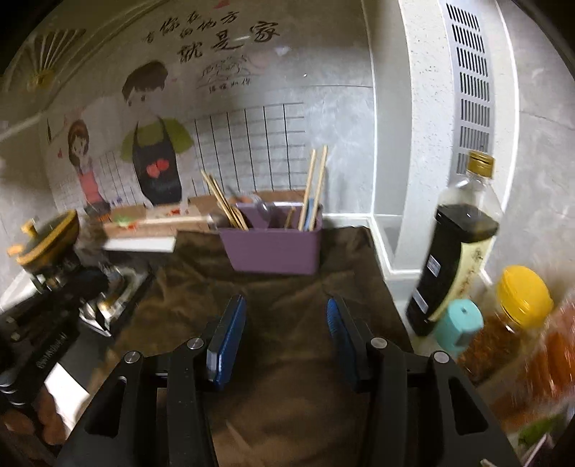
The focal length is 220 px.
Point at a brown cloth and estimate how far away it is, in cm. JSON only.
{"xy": [288, 407], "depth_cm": 21.4}
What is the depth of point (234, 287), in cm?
39.4
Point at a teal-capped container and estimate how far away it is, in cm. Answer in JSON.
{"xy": [462, 320], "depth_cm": 16.6}
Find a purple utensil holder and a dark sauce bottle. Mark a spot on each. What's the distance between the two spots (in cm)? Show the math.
Purple utensil holder: pixel (280, 250), depth ≈ 38.5 cm
Dark sauce bottle: pixel (468, 216), depth ≈ 19.1 cm
Offset across the image ≈ 22.5 cm
Depth offset = 38.5 − 19.1 = 19.4 cm
Straight-line distance = √(offset across the image² + depth offset²) = √(22.5² + 19.4²) = 29.7 cm
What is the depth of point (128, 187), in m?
0.53
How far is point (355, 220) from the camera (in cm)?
48.7
